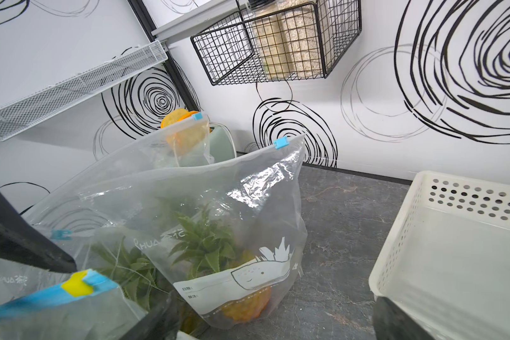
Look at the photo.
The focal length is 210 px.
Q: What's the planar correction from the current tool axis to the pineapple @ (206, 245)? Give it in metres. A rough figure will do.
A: Aligning the claw with the pineapple @ (206, 245) in the gripper frame takes 0.09 m to the left and 0.09 m down.
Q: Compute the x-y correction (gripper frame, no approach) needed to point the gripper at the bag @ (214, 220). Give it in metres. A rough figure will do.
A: To line the gripper up with the bag @ (214, 220) in its own frame, it should move 0.08 m to the left and 0.06 m down.
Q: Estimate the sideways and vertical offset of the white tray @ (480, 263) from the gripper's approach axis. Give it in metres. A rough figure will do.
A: In gripper coordinates, pointing the fingers straight at the white tray @ (480, 263) calls for a shift of 0.32 m to the right and 0.16 m down.
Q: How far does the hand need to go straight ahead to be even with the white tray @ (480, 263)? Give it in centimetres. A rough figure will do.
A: Along the gripper's pointing direction, the white tray @ (480, 263) lies ahead of the fingertips by 19 cm.
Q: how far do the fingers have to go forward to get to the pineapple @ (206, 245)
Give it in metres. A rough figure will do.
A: Measured along the approach axis, the fingertips are short of the pineapple @ (206, 245) by 0.14 m.
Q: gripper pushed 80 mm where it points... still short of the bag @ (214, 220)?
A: yes
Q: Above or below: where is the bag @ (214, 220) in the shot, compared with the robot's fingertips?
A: In the shot, the bag @ (214, 220) is above the robot's fingertips.
